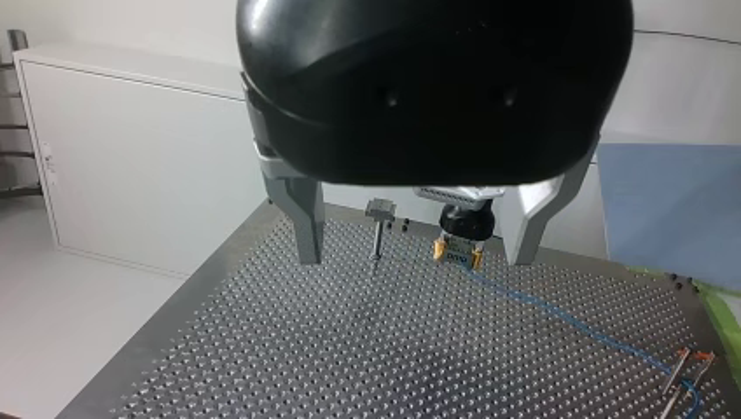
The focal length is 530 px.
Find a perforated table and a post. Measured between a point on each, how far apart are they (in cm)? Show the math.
Perforated table: pixel (332, 348), depth ≈ 70.5 cm
Post: pixel (380, 229), depth ≈ 88.6 cm
Offset across the image ≈ 16.9 cm
Depth offset = 88.6 - 70.5 = 18.1 cm
Distance = √(offset across the image² + depth offset²) = √(16.9² + 18.1²) = 24.8 cm
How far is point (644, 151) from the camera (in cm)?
135.5
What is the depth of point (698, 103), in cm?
141.7
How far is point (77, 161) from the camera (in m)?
1.72
